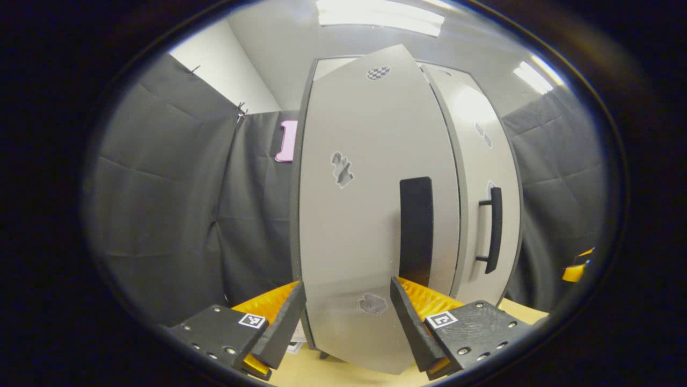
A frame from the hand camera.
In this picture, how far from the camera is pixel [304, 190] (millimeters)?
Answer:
It's 330 millimeters away.
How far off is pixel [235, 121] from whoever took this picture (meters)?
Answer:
It's roughly 1.011 meters from the lens.
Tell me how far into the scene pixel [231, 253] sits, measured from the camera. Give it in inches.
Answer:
Its depth is about 31.4 inches.
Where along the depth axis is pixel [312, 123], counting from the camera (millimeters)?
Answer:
Close to 345 millimeters.
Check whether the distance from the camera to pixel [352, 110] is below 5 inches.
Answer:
No.
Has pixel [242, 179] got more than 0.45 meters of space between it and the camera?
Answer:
Yes.
